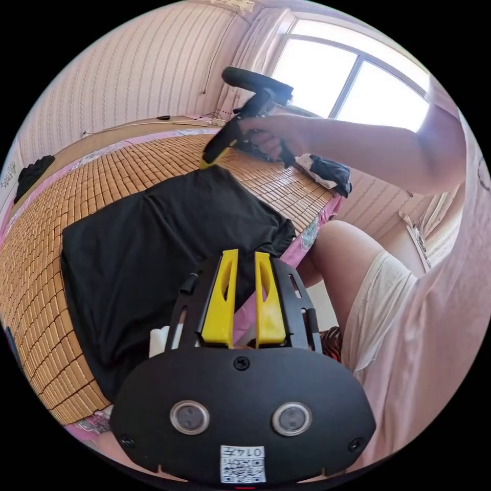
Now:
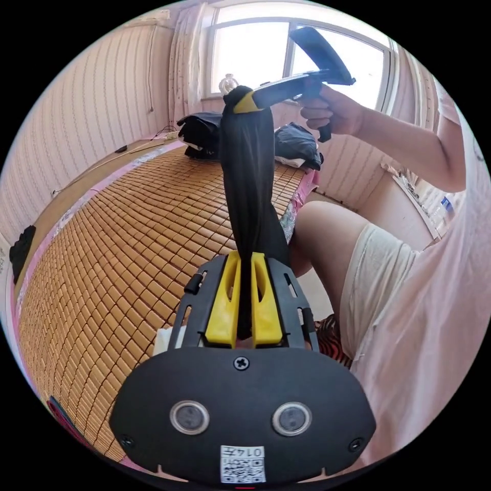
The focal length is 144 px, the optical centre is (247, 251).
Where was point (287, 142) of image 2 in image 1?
[326, 163]
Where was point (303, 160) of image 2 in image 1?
[335, 184]
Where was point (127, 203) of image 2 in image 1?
[162, 162]
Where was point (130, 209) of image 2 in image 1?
[164, 168]
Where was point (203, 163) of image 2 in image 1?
[244, 155]
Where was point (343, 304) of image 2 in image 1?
[352, 314]
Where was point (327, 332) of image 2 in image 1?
[330, 341]
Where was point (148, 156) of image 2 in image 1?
[190, 131]
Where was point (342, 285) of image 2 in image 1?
[354, 297]
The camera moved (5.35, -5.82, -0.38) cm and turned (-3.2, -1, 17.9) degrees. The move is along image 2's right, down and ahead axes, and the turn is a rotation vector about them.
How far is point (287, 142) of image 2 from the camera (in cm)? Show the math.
Same point in image 1: (326, 163)
Lens distortion: too large to triangulate
Depth ≈ 52.7 cm
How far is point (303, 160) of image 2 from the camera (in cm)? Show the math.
Same point in image 1: (335, 184)
Lens distortion: too large to triangulate
Depth ≈ 54.5 cm
